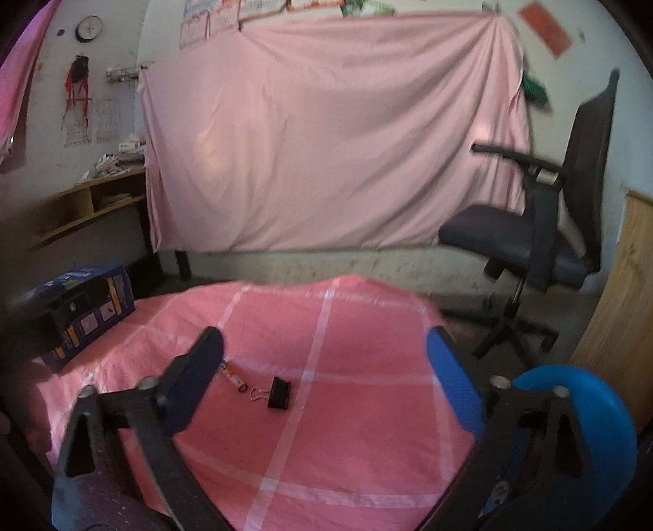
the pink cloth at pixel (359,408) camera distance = 5.9 in
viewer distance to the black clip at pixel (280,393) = 6.5 in
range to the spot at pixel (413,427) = 5.1 in
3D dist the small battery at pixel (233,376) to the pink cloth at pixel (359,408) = 4.1 in
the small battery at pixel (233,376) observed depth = 7.2 in
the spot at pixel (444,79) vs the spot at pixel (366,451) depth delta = 24.5 in
